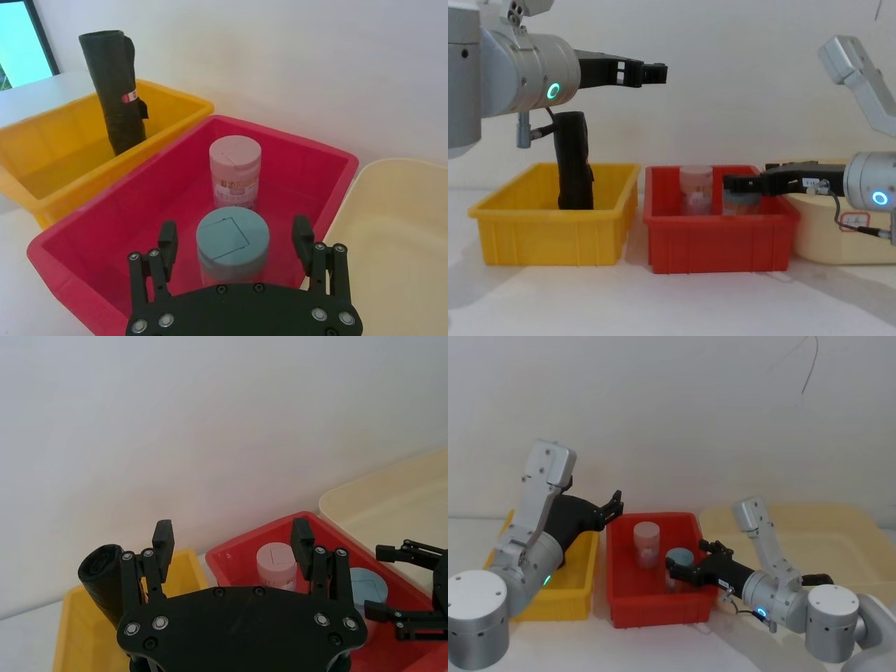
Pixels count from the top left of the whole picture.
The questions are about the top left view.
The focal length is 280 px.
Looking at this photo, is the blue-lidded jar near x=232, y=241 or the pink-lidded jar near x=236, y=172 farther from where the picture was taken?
The pink-lidded jar
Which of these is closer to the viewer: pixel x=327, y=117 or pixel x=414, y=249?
Pixel x=414, y=249
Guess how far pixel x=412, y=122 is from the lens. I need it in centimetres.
28.5 cm
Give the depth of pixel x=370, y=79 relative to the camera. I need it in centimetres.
28.9 cm
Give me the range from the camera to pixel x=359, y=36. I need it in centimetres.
27.6 cm
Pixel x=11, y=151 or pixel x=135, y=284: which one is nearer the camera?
Pixel x=135, y=284
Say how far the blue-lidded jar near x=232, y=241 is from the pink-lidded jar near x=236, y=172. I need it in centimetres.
8.1 cm
